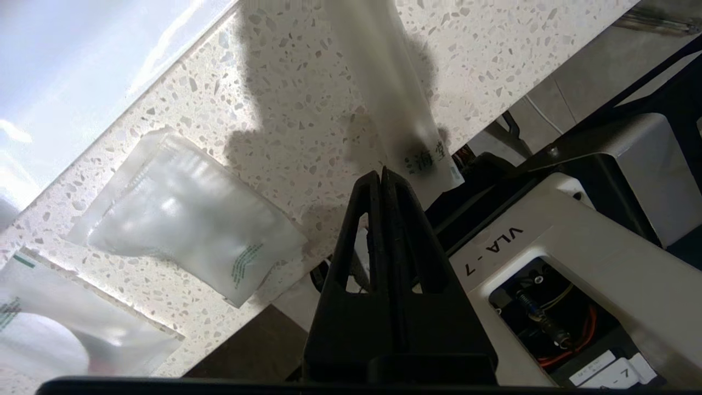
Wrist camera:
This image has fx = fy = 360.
The z-distance from the camera to the spot at pixel (156, 270) is 198 millimetres.
By my estimate, the spot at pixel (364, 157) is 192 millimetres from the camera.
Subtracting the depth of the spot at pixel (529, 257) from that of the spot at pixel (685, 227) gives 52 millimetres.
The vector from the spot at pixel (101, 198) to the spot at pixel (529, 257) has a length of 285 millimetres.
Of the spot at pixel (101, 198) and the spot at pixel (592, 363), the one farther from the camera is the spot at pixel (592, 363).
By my estimate, the spot at pixel (327, 201) is 198 millimetres from the camera.
